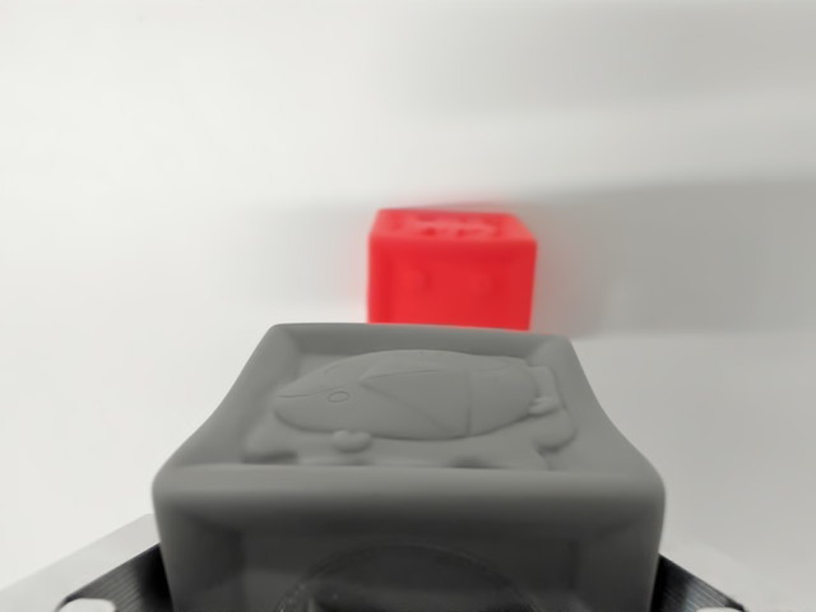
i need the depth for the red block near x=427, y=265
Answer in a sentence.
Looking through the camera, the red block near x=427, y=265 is about 8 in away.
